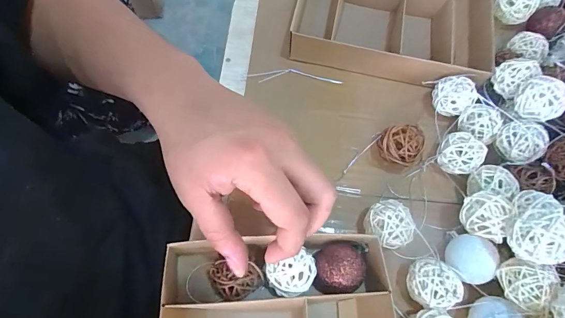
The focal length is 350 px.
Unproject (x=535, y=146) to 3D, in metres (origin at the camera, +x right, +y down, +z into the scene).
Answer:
(0.217, -0.011, 0.298)

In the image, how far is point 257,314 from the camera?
0.921ft

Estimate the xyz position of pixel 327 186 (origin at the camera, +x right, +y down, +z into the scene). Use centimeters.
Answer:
(2.8, 1.8, 22.1)

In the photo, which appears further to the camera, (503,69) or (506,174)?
(503,69)

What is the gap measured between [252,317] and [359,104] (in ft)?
0.760

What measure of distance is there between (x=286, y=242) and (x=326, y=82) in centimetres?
21.7

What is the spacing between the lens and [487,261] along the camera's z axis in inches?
10.63

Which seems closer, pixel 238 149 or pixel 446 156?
pixel 238 149

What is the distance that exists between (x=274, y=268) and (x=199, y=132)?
11.9 centimetres

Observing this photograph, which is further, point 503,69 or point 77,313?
point 503,69

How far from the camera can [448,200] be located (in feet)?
1.070

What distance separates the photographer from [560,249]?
0.230m

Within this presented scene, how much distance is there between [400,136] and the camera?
314 mm

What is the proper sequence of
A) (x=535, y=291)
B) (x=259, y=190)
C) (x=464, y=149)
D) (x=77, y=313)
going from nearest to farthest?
(x=259, y=190)
(x=535, y=291)
(x=77, y=313)
(x=464, y=149)

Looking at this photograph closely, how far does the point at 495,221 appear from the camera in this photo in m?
0.267

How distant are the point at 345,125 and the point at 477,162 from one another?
12.5 centimetres

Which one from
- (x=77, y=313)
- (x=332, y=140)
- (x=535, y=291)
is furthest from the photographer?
(x=332, y=140)

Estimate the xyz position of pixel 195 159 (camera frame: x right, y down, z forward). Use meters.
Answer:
(-0.054, 0.000, 0.217)

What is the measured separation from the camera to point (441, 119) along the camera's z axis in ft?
1.179

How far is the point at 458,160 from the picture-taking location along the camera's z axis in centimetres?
31.5

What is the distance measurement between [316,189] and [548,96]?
0.224 meters

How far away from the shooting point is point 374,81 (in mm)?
383

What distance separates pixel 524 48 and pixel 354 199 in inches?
9.47
